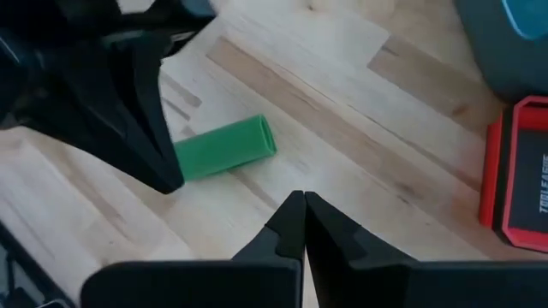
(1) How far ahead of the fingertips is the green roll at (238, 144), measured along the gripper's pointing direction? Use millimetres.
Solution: 159mm from the fingertips.
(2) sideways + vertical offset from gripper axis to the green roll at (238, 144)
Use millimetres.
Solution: It's 50mm left and 28mm down.
